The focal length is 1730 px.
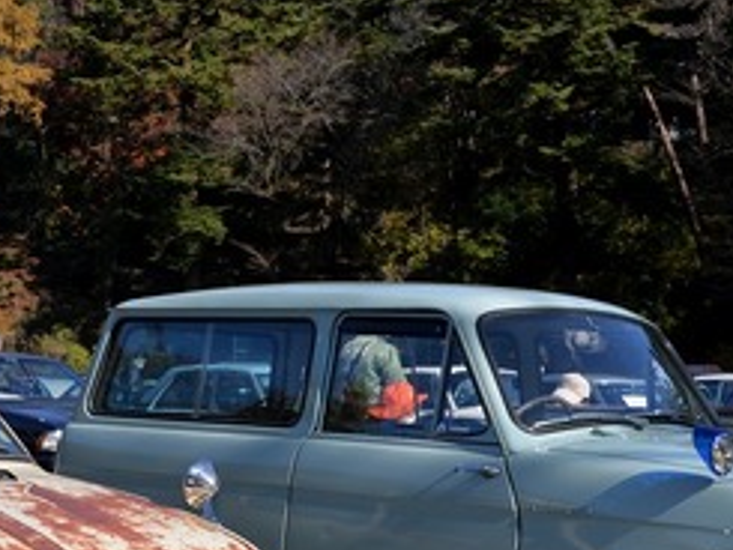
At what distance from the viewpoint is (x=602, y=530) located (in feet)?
21.8

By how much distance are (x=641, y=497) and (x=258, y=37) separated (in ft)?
146

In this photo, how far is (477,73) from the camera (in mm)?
43684

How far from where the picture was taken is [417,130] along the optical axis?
4473cm

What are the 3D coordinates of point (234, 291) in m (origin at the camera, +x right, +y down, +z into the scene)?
(-0.64, 0.08, 8.35)

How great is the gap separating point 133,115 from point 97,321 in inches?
262

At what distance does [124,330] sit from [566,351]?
2.34m

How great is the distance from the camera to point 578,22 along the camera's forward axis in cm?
4288

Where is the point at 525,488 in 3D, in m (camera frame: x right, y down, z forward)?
(0.62, 0.85, 6.88)

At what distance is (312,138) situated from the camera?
4794cm

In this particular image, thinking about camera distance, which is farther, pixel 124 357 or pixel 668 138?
pixel 668 138

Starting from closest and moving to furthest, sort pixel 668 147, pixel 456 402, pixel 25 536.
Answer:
pixel 25 536 → pixel 456 402 → pixel 668 147

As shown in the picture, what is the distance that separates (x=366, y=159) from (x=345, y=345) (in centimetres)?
3994

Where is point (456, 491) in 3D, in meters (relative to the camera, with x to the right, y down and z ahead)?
(0.36, 0.88, 7.06)

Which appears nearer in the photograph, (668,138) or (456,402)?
(456,402)

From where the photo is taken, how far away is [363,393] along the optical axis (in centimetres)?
760

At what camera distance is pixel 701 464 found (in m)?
6.71

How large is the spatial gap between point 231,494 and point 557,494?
165cm

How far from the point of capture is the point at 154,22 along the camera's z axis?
50792mm

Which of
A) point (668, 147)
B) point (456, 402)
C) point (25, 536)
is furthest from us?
point (668, 147)

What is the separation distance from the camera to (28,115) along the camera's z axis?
52045mm

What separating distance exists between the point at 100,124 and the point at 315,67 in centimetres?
871
